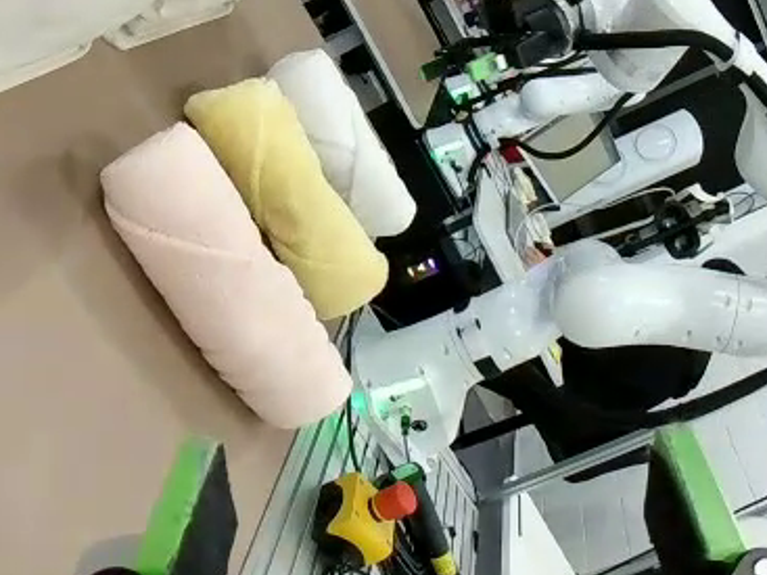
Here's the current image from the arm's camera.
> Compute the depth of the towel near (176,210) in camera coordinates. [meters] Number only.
0.434
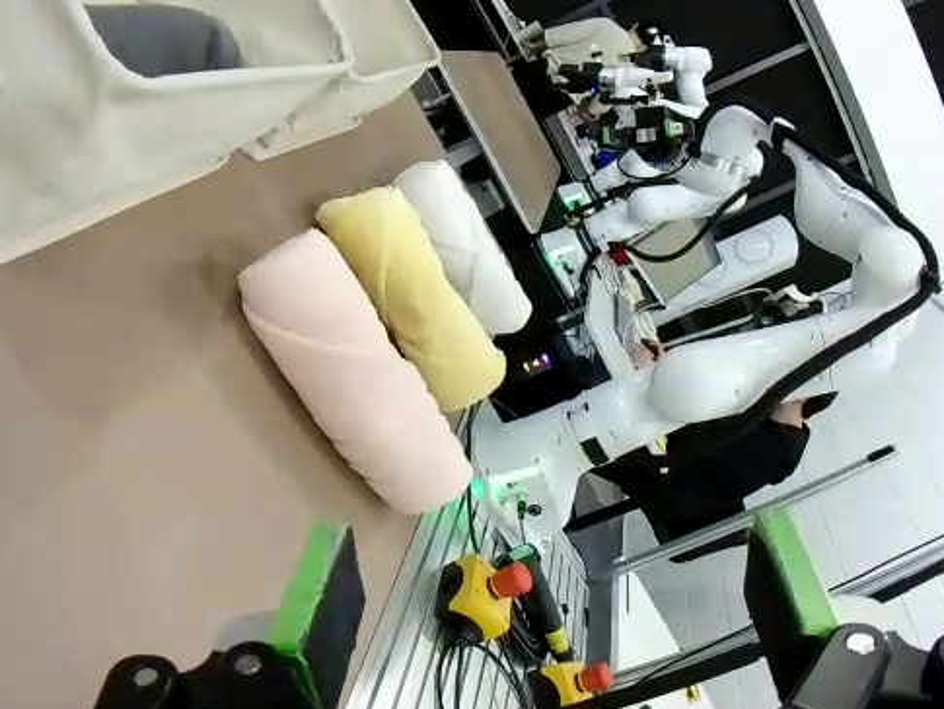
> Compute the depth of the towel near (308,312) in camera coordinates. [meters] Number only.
0.435
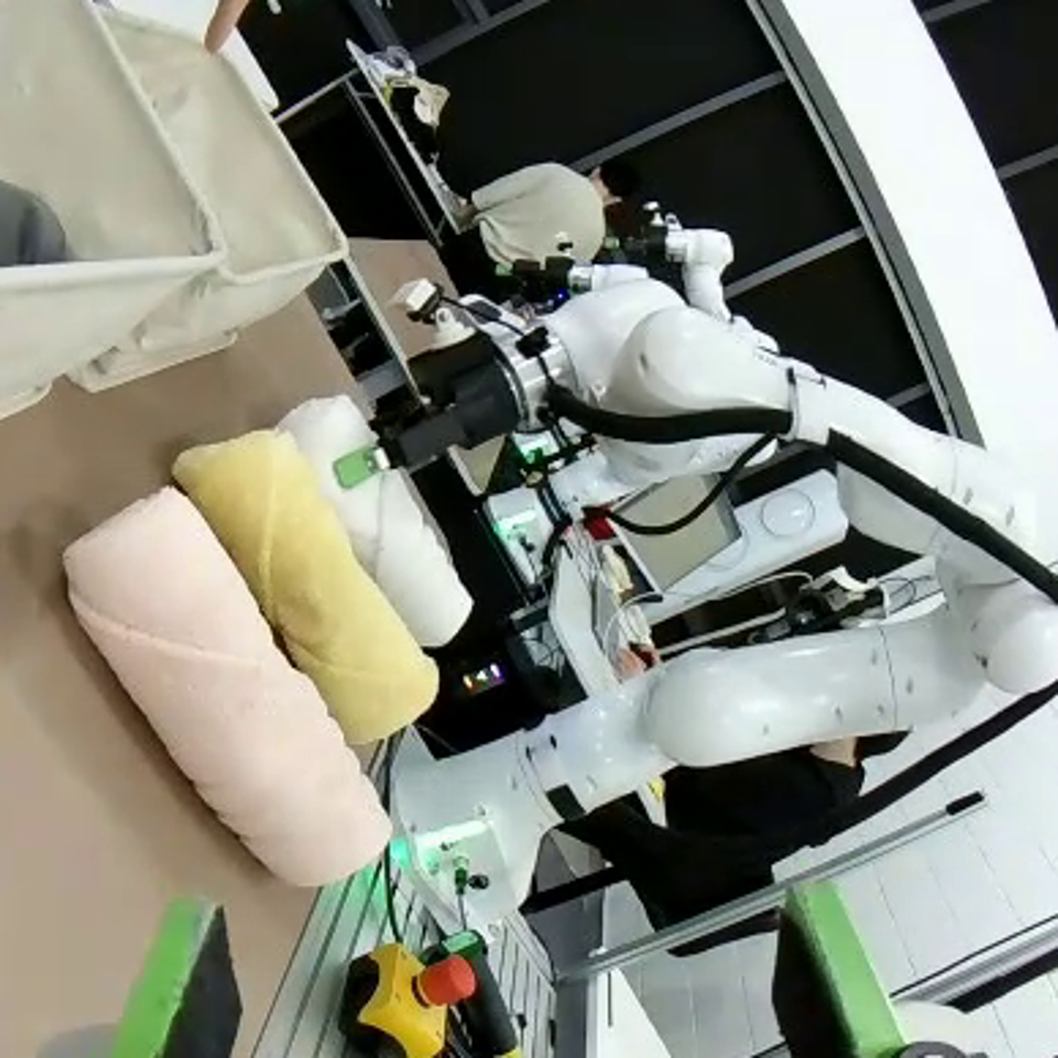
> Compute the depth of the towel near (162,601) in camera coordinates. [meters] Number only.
0.434
